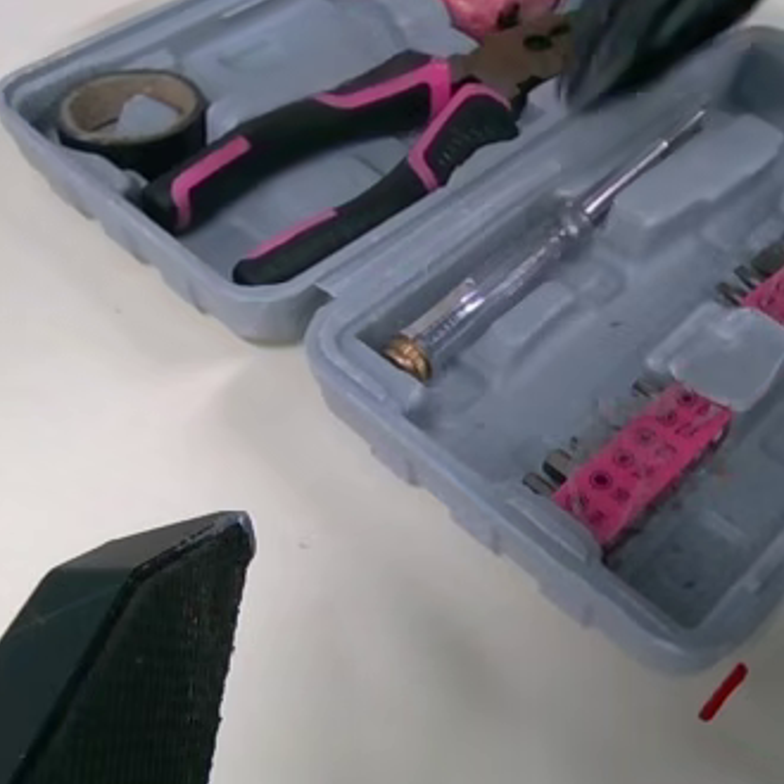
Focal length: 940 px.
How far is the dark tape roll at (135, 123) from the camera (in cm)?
26.2
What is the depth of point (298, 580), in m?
0.21
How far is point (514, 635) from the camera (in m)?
0.20
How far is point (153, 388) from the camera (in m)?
0.23
